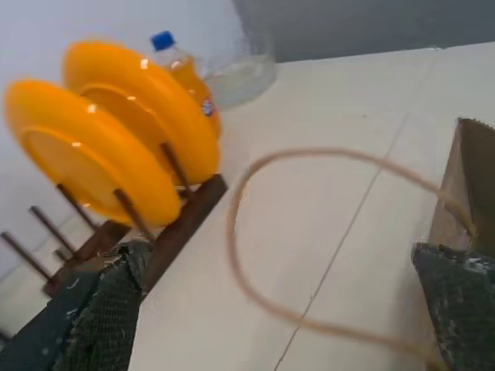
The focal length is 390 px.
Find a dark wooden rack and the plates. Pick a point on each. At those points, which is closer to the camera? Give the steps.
Dark wooden rack: at (176, 233), depth ≈ 42.4 cm
Plates: at (118, 133), depth ≈ 30.7 cm
Depths: 30.7 < 42.4
Closer: plates
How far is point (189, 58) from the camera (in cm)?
52.9
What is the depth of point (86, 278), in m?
0.07
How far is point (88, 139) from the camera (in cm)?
31.1
